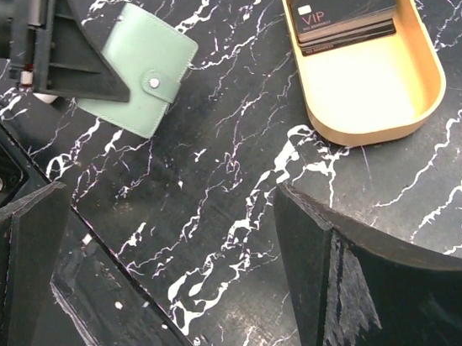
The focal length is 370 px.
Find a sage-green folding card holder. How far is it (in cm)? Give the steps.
Position in the image: (149, 52)
Edge pixels: (113, 123), (164, 22)
Apparent size = √((164 - 113)² + (123 - 22)²) = 113 px
True size ≈ 10.5 cm
Distance = focal length · true size / apparent size = 370 · 10.5 / 113 = 34.4 cm
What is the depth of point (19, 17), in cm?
26.1
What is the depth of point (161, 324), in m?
0.33
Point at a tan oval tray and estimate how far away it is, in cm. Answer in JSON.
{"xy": [372, 81], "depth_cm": 32.9}
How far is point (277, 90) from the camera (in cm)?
36.2
